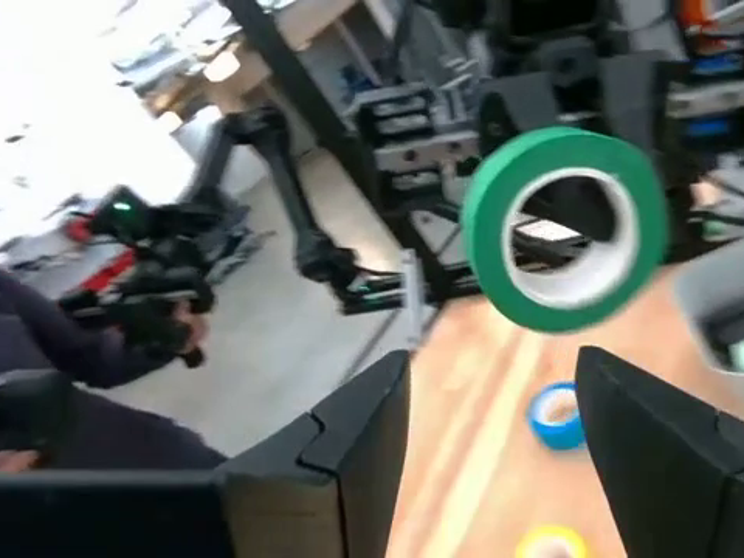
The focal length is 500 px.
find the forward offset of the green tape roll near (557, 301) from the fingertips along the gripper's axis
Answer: About 6.3 centimeters
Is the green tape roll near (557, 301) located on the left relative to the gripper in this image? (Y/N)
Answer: N
